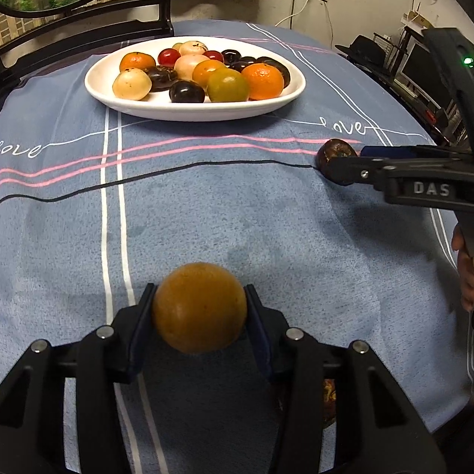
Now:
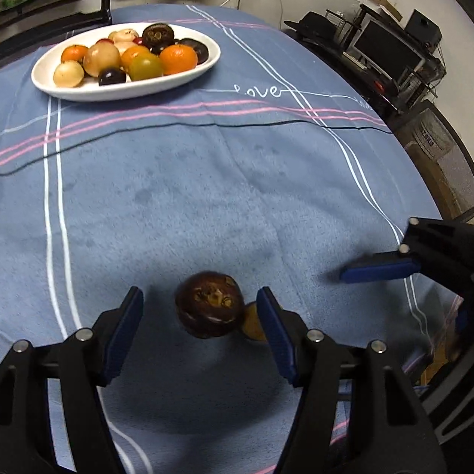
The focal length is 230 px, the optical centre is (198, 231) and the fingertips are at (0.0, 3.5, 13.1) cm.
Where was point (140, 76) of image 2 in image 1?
[221, 96]
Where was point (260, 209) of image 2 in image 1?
[367, 279]
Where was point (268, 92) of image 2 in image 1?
[353, 128]
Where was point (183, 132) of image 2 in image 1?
[279, 173]
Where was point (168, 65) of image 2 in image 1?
[252, 86]
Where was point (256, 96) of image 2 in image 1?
[343, 132]
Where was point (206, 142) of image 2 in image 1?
[305, 189]
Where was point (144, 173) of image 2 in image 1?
[238, 225]
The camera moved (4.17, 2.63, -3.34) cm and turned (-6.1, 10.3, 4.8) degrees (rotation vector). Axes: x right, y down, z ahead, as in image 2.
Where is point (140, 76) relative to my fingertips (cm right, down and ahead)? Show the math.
Same point in image 1: (221, 96)
Lens distortion: too large to triangulate
Estimated depth ~ 19.2 cm
Right of the camera ~ -6.0 cm
Down from the camera ~ -15.9 cm
From the fingertips = (right, down, depth) - fingertips = (-6.0, -15.9, 19.2) - (0.0, 3.5, 13.1) = (-6.0, -19.4, 6.1) cm
If I closed now, would that point be between the fingertips? no
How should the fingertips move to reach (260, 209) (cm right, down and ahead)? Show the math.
Same point in image 1: (367, 279)
Lens distortion: too large to triangulate
Estimated depth ~ 17.9 cm
Right of the camera ~ 5.0 cm
Down from the camera ~ -1.7 cm
From the fingertips = (right, down, depth) - fingertips = (5.0, -1.7, 17.9) - (0.0, 3.5, 13.1) = (5.0, -5.2, 4.8) cm
If I closed now, would that point be between the fingertips? no
